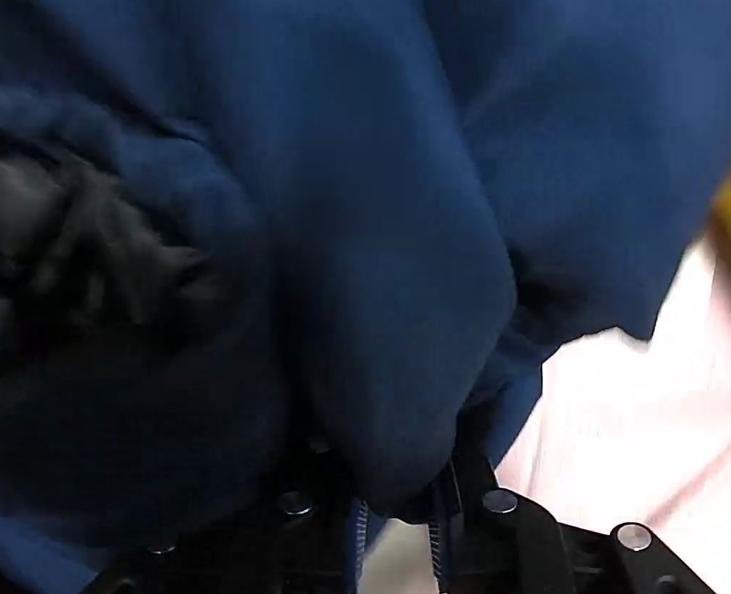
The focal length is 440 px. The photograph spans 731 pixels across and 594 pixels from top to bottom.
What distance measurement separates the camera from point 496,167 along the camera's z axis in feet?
0.208

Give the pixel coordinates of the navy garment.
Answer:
(287,92)

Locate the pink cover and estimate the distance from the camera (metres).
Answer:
(645,450), 0.168 metres

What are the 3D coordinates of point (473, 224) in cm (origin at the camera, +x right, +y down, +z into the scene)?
(1.5, -1.0, 6.0)

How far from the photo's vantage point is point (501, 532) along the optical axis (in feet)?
0.212

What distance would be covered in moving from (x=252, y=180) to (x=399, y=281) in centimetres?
2.5

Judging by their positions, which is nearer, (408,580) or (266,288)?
(266,288)

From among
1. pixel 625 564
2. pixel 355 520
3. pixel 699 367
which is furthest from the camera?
pixel 699 367

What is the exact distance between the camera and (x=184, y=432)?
0.065 meters

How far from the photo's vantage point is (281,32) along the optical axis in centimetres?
4.6

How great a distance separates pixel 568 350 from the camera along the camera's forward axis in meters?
0.169

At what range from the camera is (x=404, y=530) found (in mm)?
172

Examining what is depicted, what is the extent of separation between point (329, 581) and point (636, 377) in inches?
6.61

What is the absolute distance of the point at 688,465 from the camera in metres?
0.168

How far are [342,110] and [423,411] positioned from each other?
4.9 centimetres

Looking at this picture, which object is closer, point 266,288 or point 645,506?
point 266,288

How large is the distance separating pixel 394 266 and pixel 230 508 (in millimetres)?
54

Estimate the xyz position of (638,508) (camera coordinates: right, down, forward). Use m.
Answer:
(0.133, 0.104, 0.169)

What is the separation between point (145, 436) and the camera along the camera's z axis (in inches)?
2.46
